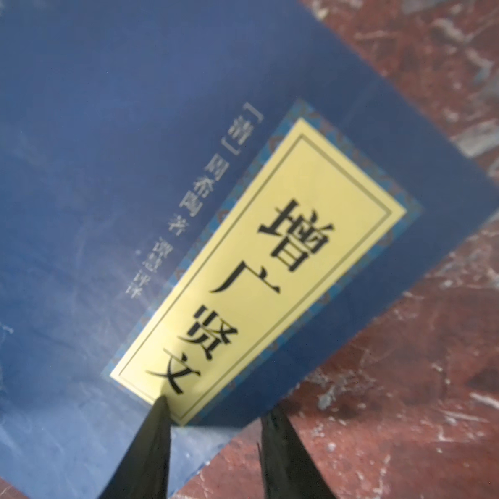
Which way is the blue book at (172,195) from the fingertips, left or right, and how far? In millimeters, please. Tell me briefly.
11mm to the left.
Would the gripper still be short of the blue book after advancing 20mm in the direction it points? Write 1 for yes and 0 for no.
0
